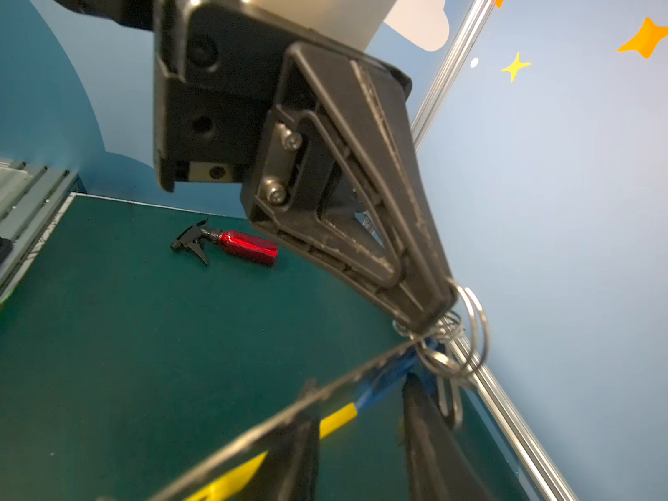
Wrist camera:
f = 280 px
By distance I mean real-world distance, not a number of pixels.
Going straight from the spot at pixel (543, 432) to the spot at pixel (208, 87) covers 25 inches.
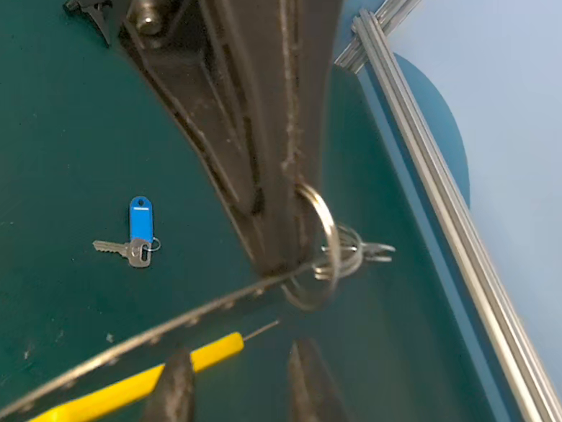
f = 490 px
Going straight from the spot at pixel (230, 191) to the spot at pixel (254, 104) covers 1 inch.
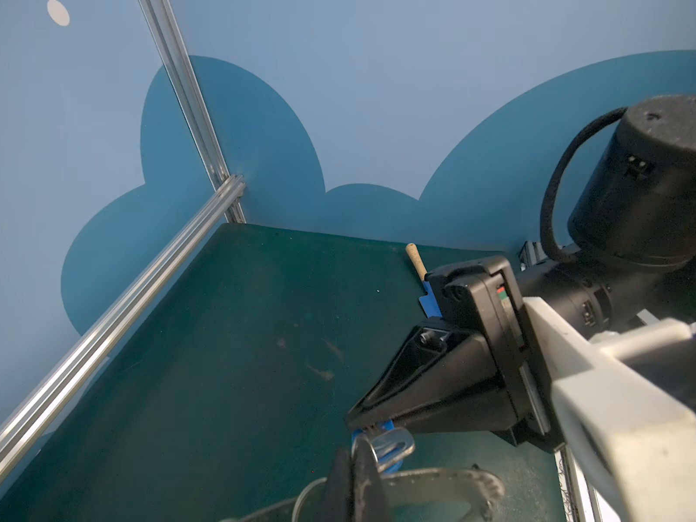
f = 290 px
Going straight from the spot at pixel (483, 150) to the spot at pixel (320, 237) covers 15 inches.
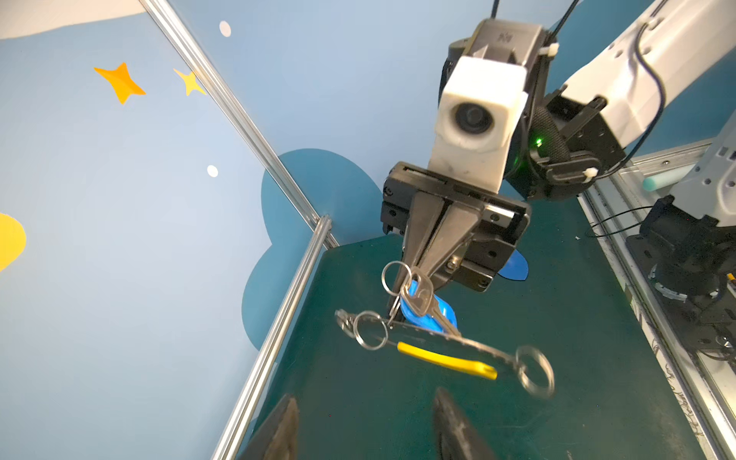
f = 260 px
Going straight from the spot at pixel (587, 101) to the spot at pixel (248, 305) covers 26 inches.
